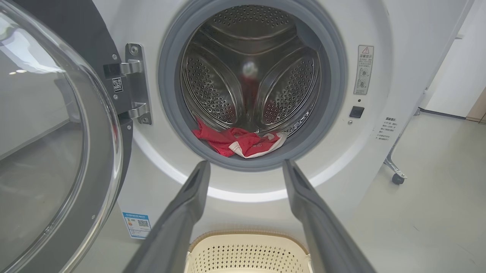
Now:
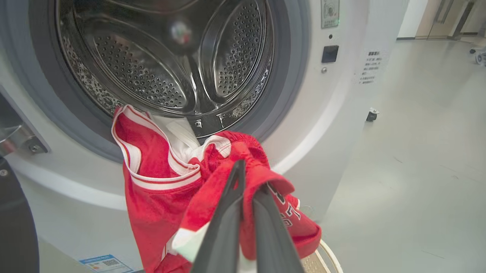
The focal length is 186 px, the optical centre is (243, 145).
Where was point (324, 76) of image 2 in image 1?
[349, 126]
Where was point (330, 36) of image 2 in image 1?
[359, 100]
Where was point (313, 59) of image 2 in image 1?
[343, 112]
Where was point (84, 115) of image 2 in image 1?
[182, 108]
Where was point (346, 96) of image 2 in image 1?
[364, 145]
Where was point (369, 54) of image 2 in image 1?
[386, 118]
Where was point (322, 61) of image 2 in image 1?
[350, 116]
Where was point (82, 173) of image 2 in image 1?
[163, 145]
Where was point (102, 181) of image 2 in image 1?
[172, 155]
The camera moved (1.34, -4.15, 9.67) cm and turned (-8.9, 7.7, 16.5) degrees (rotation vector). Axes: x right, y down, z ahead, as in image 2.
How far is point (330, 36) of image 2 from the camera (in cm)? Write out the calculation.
Match in image 1: (359, 100)
Lens distortion: small
Without the rotation = (359, 100) rotated by (8.9, -7.7, -16.5) degrees = (312, 44)
Parallax in x = 312 - 330 = -18 px
Pixels from centre = 312 - 243 = 69 px
Depth = (focal length * move right - pixels from centre * move ahead) / parallax = (186 * 1.34 - 69 * 9.67) / (-18) = (249.24 - 667.23) / (-18) = -417.99 / (-18) = 23.2 cm
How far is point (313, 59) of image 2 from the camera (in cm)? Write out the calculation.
Match in image 1: (343, 112)
Lens distortion: small
Without the rotation = (343, 112) rotated by (8.9, -7.7, -16.5) degrees = (300, 60)
Parallax in x = 300 - 313 = -13 px
Pixels from centre = 300 - 243 = 57 px
Depth = (focal length * move right - pixels from centre * move ahead) / parallax = (186 * 1.34 - 57 * 9.67) / (-13) = (249.24 - 551.19) / (-13) = -301.95 / (-13) = 23.2 cm
